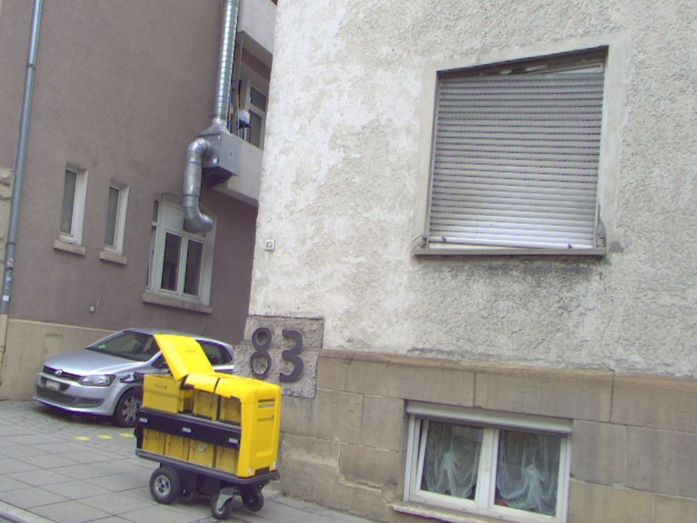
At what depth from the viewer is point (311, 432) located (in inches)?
256

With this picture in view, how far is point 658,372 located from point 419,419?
2.02 m

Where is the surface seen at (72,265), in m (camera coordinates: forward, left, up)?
(11.11, 4.69, -0.06)

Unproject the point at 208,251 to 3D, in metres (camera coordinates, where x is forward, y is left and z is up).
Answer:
(14.69, 3.08, 0.21)

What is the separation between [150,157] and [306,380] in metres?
7.72

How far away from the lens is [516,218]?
244 inches

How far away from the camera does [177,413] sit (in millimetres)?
5874

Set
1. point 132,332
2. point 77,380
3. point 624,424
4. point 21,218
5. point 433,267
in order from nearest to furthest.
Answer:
point 624,424 < point 433,267 < point 77,380 < point 21,218 < point 132,332

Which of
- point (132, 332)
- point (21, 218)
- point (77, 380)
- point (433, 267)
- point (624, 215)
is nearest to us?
point (624, 215)

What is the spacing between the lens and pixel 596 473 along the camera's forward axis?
212 inches

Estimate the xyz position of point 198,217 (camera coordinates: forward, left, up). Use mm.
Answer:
(13286, 2983, 833)

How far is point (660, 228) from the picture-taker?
561 centimetres

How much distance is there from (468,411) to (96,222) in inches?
318

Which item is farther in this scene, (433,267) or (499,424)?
(433,267)

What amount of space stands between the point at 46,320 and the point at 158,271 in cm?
299

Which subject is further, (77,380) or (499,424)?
(77,380)

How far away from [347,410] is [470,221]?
80.4 inches

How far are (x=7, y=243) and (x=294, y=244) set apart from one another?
17.9 ft

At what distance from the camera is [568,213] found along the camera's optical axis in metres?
6.01

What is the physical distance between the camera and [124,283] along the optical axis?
12214 mm

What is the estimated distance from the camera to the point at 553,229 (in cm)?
605

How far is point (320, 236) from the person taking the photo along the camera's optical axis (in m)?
6.94

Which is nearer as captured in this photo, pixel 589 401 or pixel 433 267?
pixel 589 401
